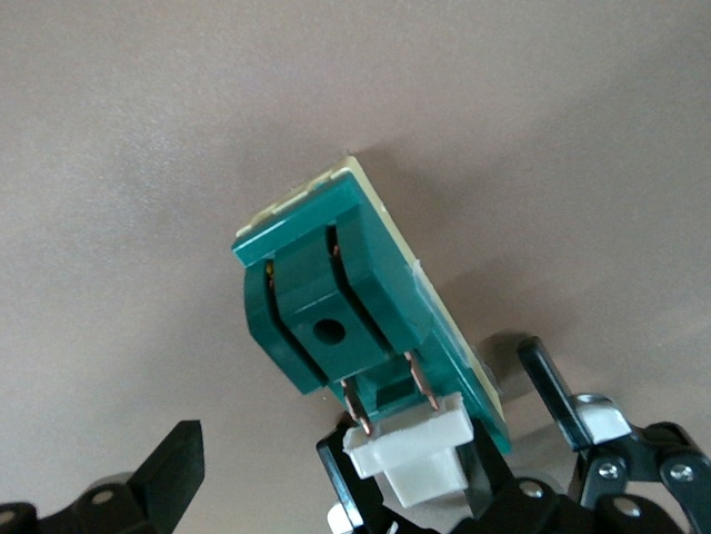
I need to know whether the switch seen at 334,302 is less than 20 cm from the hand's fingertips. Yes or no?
Yes
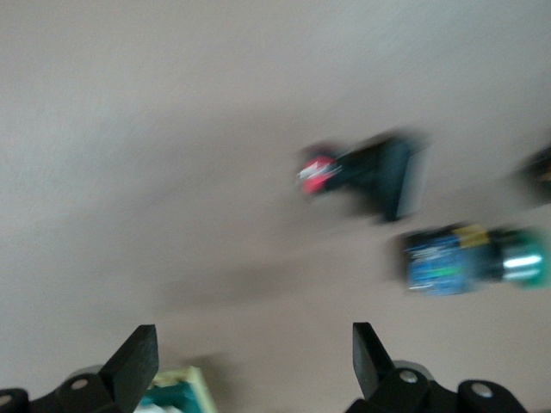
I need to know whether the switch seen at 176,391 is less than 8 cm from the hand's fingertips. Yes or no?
No
